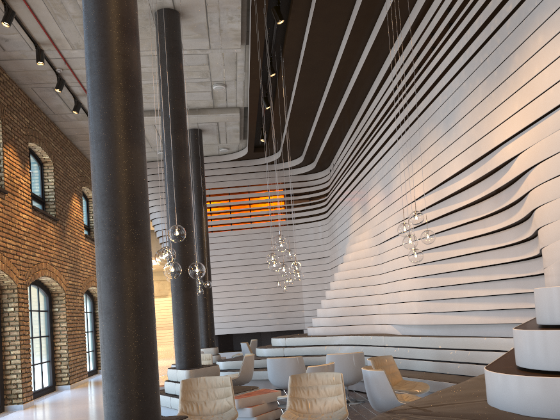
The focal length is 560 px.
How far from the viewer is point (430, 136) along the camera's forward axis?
744 centimetres

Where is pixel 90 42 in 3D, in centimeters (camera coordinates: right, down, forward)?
(-129, -112, 402)

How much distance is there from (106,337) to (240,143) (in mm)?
12567

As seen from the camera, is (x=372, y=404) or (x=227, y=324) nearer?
(x=372, y=404)

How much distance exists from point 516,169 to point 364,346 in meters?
5.20

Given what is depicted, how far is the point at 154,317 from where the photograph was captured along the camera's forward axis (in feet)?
12.6

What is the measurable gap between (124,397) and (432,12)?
618cm

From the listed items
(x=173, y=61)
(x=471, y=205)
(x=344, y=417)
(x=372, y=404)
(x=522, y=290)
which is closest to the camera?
(x=344, y=417)

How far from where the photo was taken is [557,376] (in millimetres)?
2205

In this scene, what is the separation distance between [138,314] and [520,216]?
12.7 feet

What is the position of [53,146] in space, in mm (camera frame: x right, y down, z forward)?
(-5186, -1419, 13281)

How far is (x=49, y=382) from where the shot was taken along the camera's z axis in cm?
1232

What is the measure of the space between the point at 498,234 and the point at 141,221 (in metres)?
4.30

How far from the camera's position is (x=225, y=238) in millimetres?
16637

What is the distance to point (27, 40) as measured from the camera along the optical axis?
31.9 feet

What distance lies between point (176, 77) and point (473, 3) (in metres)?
4.28

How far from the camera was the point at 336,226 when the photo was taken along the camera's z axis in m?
14.3

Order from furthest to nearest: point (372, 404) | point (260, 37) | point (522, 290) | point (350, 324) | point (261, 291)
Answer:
point (261, 291), point (350, 324), point (260, 37), point (522, 290), point (372, 404)

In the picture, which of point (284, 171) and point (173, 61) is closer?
point (173, 61)

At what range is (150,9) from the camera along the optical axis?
8.80 metres

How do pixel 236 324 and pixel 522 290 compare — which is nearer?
pixel 522 290

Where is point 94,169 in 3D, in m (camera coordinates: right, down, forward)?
(-1.25, -0.27, 3.88)

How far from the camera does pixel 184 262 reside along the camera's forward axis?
8124 mm
